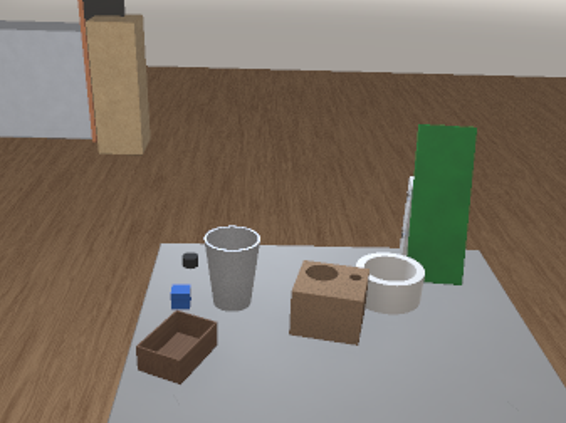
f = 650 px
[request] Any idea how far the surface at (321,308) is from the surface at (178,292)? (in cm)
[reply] 20.8cm
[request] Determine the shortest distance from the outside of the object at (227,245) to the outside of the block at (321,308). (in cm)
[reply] 6.2cm
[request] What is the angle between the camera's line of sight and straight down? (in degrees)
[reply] 66 degrees
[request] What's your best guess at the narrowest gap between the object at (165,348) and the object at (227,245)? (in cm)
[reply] 7.2cm
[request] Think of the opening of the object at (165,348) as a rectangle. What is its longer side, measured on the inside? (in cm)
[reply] 8.7cm
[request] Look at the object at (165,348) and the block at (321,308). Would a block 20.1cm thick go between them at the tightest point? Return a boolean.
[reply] false
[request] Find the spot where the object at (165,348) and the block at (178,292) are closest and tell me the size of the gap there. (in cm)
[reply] 5.7cm
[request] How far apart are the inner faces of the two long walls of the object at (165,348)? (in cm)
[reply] 5.7cm
